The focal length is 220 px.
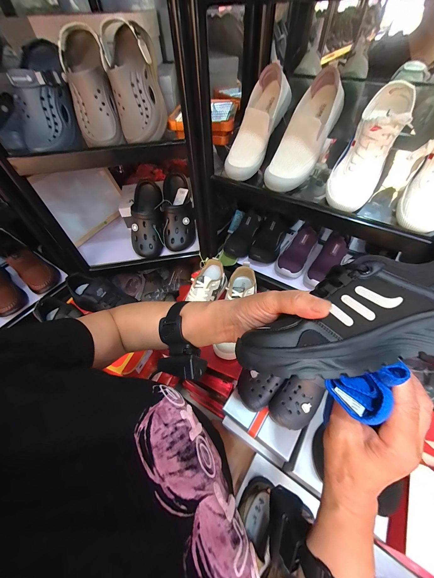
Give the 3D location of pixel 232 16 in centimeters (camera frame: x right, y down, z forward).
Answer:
(4.6, -78.8, 63.2)

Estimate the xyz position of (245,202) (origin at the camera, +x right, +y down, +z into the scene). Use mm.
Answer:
(103, -312, 791)

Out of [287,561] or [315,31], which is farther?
[315,31]

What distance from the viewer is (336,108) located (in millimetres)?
445

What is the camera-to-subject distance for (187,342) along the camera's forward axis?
0.295 meters

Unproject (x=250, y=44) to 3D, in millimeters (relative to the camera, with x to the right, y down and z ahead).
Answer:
(80, -581, 519)

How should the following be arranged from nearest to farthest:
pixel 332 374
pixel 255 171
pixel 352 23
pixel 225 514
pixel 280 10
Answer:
pixel 332 374 → pixel 225 514 → pixel 255 171 → pixel 280 10 → pixel 352 23

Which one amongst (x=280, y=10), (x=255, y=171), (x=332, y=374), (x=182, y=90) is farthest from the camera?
(x=280, y=10)

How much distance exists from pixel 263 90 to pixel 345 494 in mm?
719

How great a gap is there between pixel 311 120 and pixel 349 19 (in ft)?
7.446

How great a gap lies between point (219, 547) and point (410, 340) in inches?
9.34

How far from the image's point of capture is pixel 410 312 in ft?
0.617

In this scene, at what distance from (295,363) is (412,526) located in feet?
2.136

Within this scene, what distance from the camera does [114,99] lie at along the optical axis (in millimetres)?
493

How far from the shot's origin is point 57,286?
0.708m

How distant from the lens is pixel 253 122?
0.499m

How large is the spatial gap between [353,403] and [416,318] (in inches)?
3.60

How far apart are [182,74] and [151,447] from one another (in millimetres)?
596

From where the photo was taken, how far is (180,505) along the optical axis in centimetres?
18.9

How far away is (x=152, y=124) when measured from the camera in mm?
511

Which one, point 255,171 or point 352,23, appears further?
point 352,23

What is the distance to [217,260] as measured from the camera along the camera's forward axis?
687mm

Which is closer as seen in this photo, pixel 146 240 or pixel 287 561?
pixel 287 561
